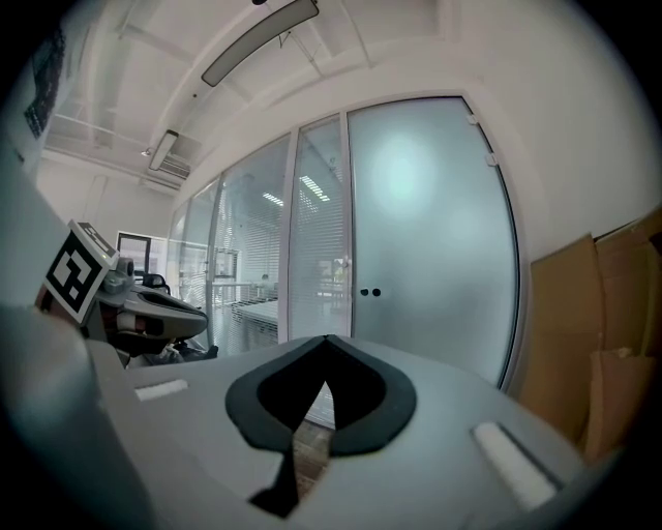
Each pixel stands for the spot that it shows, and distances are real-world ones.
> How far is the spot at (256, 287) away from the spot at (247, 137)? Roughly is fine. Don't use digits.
One hundred sixty-seven centimetres.
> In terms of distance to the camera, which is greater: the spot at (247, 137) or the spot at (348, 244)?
The spot at (247, 137).
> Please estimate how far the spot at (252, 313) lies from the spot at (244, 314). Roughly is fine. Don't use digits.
Eleven centimetres.
